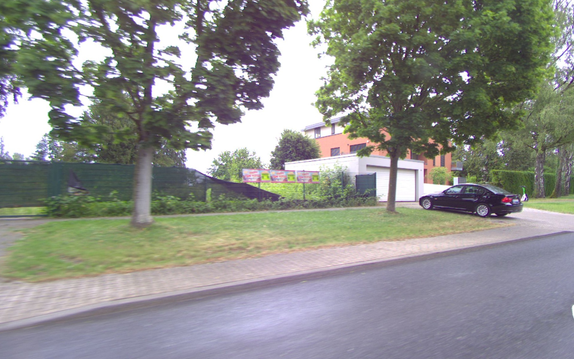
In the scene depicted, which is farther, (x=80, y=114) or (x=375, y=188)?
(x=375, y=188)

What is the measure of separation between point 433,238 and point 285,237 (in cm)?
377

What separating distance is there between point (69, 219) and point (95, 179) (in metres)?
2.78

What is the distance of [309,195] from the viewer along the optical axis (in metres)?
15.8

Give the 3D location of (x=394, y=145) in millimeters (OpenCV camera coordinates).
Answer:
(4506, -1370, 12810)

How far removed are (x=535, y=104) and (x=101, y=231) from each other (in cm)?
3154

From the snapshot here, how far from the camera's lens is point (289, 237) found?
24.4ft

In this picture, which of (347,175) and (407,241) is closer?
(407,241)

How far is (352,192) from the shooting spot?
17.4m

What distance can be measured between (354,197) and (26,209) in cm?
1470

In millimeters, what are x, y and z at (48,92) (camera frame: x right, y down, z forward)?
(-4609, -1605, 6002)

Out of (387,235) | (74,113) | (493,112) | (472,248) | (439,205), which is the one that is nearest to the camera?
(74,113)

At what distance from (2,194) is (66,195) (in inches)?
70.0

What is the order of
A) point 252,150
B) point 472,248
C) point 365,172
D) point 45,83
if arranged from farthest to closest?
1. point 252,150
2. point 365,172
3. point 472,248
4. point 45,83

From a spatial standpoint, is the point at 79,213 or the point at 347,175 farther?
the point at 347,175

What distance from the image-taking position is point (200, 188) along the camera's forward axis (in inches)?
516

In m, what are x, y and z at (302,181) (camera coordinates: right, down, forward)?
(0.79, 0.10, 15.72)

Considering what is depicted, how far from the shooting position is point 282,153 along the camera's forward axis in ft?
88.2

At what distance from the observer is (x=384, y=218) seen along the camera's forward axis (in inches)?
429

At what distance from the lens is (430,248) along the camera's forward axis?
6668 millimetres

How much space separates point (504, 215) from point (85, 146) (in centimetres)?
1471

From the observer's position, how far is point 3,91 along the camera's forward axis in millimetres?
22151

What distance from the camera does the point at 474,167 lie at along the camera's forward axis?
52.1m
